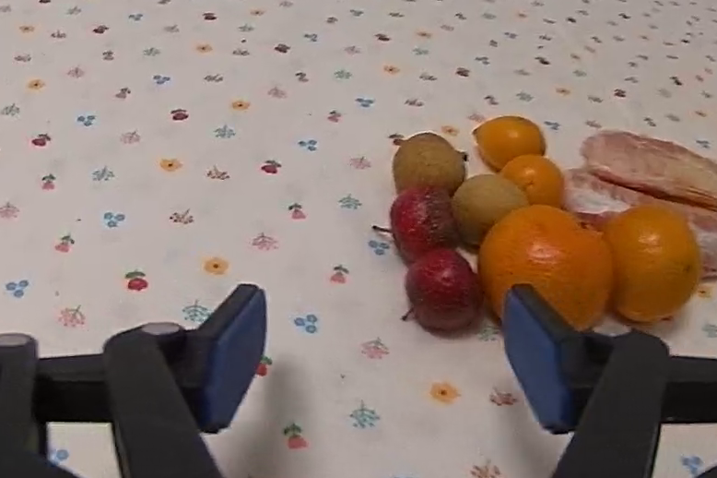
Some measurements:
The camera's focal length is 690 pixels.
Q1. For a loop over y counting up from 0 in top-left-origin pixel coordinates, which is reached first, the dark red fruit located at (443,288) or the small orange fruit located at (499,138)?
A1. the small orange fruit

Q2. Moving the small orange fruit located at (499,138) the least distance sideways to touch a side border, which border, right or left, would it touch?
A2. right

